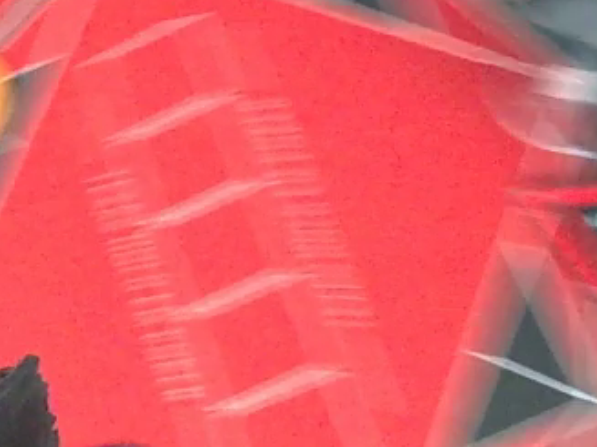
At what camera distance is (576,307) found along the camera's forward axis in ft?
0.796

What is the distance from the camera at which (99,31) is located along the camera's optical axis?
0.963ft

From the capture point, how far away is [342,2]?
0.270 meters

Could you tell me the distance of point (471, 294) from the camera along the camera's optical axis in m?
0.251

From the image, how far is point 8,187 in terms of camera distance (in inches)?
11.70

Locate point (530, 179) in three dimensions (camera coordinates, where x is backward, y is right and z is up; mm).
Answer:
(-249, 82, 16)

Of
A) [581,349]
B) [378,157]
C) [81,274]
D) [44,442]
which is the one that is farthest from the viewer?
[81,274]

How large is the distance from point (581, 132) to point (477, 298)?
0.069m

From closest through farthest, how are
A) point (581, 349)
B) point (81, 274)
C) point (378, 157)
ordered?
1. point (581, 349)
2. point (378, 157)
3. point (81, 274)

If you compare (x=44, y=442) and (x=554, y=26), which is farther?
(x=554, y=26)

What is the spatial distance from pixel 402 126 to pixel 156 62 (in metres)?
0.103

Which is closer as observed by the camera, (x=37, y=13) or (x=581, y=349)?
(x=581, y=349)

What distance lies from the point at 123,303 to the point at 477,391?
0.444 ft

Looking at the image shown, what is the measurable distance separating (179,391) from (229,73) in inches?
4.78

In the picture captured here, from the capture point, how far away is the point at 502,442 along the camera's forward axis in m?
0.245

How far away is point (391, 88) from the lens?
26.3cm

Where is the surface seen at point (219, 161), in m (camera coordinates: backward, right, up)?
(-0.277, -0.030, 0.024)

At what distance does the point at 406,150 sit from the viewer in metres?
0.260

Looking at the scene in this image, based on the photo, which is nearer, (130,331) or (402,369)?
(402,369)

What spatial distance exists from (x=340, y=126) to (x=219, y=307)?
81 millimetres

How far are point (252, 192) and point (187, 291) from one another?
4.5 cm

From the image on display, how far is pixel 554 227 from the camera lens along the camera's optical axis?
0.246 m

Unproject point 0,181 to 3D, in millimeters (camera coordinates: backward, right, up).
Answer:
(-298, -121, 18)
